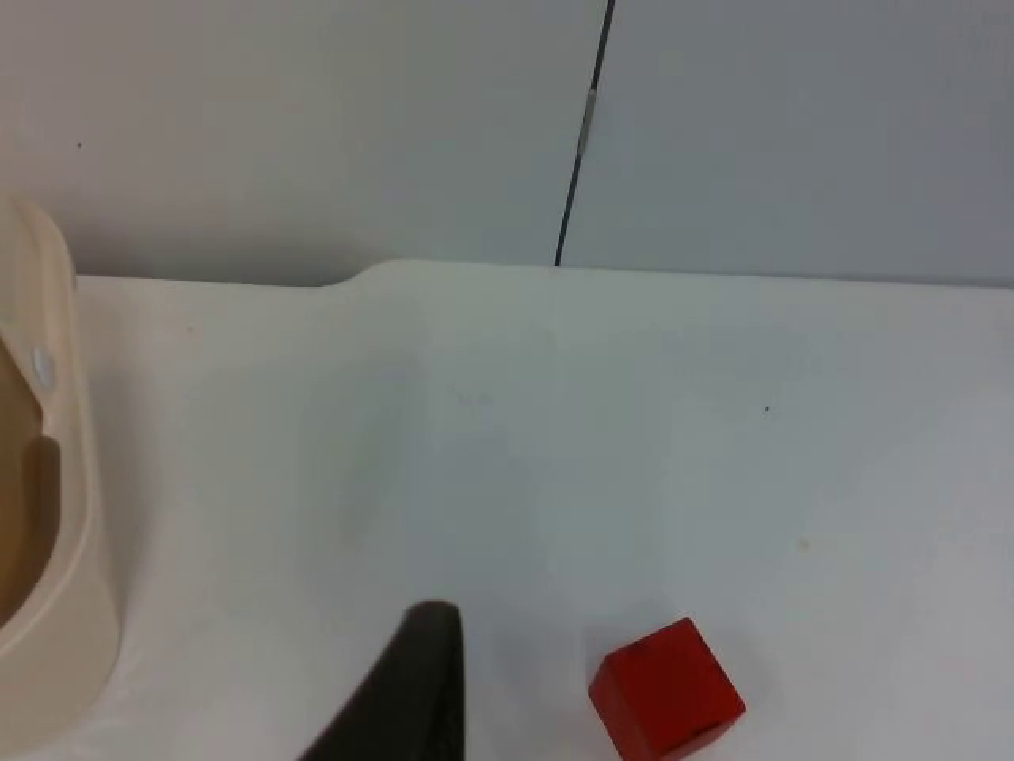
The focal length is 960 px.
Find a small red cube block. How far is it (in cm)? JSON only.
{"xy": [663, 696], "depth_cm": 44.9}
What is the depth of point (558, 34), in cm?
52.4
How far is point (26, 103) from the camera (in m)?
0.550
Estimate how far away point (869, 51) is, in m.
0.540
